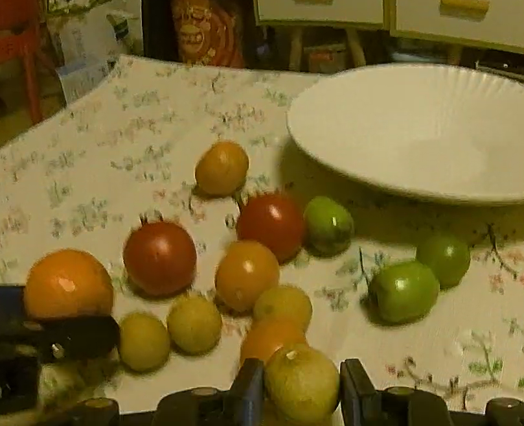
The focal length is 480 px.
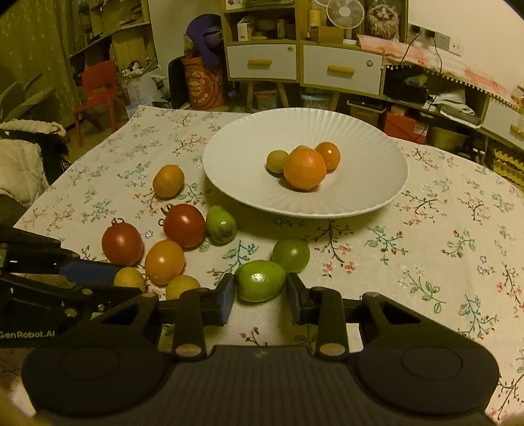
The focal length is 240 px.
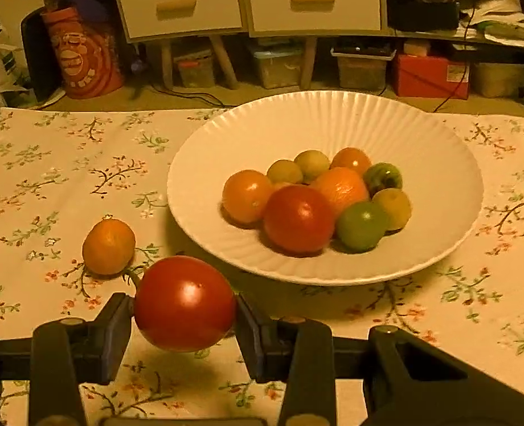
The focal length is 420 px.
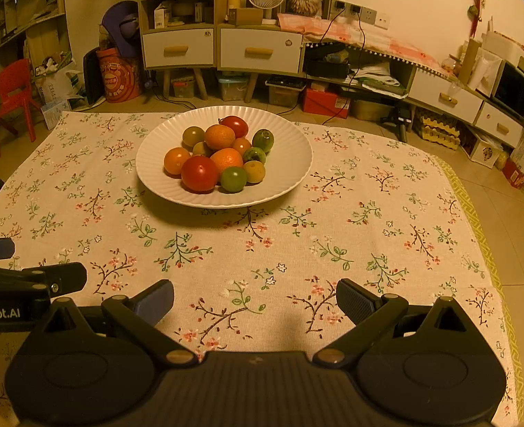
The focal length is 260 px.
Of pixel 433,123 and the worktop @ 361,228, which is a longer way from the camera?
pixel 433,123
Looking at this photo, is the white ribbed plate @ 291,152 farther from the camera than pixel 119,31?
no
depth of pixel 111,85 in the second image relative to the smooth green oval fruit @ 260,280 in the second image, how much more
approximately 109.5 cm
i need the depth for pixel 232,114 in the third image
approximately 33.3 cm
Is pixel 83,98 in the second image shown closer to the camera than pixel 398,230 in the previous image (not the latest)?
no
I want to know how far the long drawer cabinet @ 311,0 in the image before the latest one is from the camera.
approximately 104.0 cm
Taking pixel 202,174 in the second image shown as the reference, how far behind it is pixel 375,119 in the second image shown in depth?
approximately 72.8 cm
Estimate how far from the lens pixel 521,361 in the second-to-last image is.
approximately 18.5 cm
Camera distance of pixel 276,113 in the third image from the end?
approximately 30.0 cm
